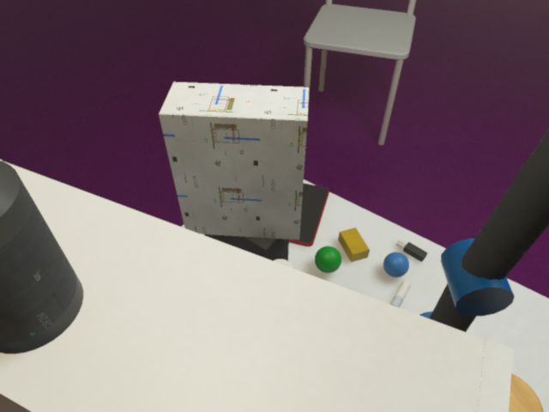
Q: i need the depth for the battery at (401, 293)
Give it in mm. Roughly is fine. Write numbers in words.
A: six hundred forty-three millimetres
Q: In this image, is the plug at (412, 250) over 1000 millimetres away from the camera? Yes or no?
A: no
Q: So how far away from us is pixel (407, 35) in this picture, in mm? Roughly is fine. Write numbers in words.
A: one thousand eight hundred fourteen millimetres
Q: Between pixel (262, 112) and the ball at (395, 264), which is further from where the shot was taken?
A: the ball at (395, 264)
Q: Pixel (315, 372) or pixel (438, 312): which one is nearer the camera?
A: pixel (315, 372)
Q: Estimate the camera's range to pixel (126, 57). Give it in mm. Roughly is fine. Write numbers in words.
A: two thousand six hundred thirty-one millimetres
